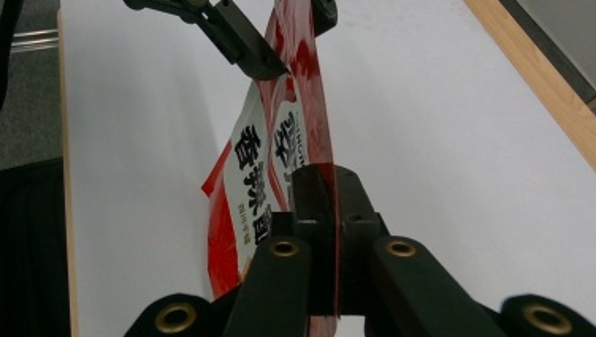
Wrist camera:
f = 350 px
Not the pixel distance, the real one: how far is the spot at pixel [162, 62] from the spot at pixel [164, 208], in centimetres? 16.5 centimetres.
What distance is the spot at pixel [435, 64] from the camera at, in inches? 16.1 inches.
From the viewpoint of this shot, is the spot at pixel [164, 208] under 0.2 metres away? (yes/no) No.
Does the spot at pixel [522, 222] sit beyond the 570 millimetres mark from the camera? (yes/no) No.
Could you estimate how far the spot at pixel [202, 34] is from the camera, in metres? 0.385 metres.
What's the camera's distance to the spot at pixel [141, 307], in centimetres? 24.8 centimetres.
